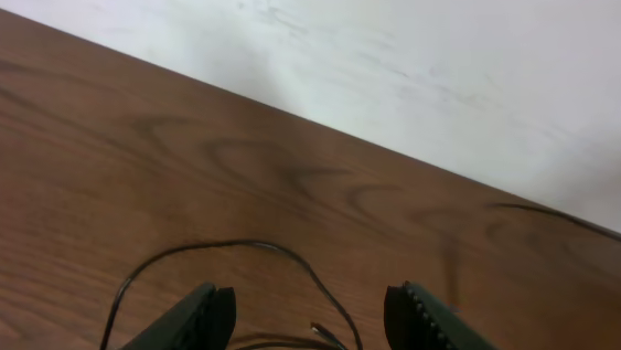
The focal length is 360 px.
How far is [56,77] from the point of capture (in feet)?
1.44

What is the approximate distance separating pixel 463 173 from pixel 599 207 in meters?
0.26

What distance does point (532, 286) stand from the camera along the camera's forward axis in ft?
1.78

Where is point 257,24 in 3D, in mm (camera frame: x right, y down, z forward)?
(-63, -177, 422)

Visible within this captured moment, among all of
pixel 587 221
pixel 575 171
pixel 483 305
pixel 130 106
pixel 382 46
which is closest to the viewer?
pixel 382 46

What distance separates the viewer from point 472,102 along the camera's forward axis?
469 mm

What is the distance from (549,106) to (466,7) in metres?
0.19

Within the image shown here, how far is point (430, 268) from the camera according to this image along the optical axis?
1.621ft

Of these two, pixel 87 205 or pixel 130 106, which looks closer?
pixel 87 205

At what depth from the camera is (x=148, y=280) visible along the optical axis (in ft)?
1.21

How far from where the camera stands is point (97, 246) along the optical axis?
0.37 m

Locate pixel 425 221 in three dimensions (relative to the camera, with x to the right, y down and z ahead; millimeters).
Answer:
(170, 69, 530)

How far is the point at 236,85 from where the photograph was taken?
510 mm

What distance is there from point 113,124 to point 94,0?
0.489 feet

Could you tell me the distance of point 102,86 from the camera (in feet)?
1.49

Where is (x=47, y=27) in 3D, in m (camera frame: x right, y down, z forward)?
(-0.345, -0.194, 0.468)

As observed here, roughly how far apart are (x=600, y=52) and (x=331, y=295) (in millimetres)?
405

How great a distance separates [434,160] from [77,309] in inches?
20.10

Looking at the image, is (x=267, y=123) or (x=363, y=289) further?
(x=267, y=123)

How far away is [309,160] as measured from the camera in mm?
511

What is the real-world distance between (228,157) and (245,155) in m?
0.02

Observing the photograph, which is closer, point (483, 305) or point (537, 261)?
point (483, 305)

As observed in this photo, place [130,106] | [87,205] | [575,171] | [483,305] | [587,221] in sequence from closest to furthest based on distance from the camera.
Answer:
[87,205], [130,106], [483,305], [575,171], [587,221]
